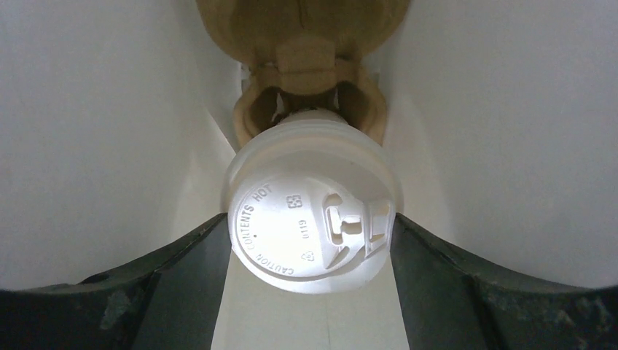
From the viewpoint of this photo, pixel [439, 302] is 0.088 m away.
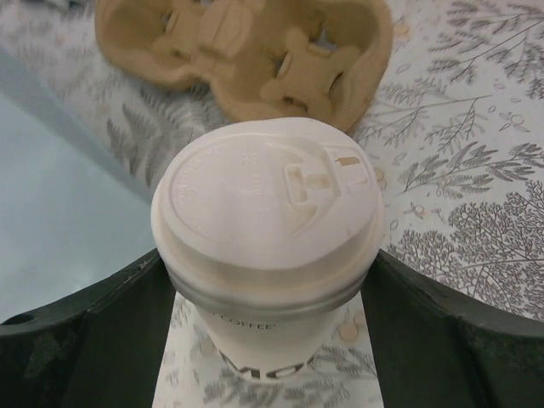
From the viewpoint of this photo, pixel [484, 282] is 0.224 m away.
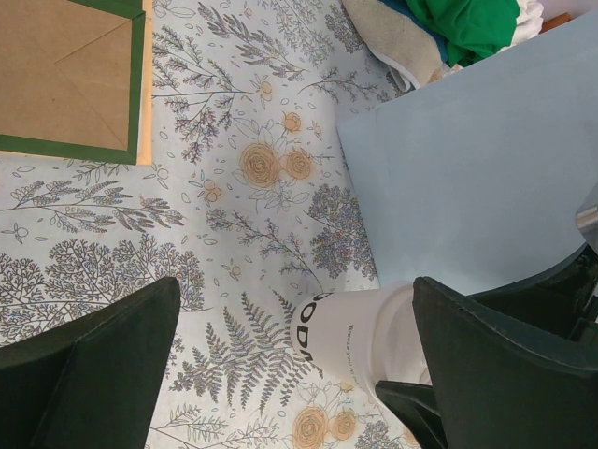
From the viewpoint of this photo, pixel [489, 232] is 0.299 m away.
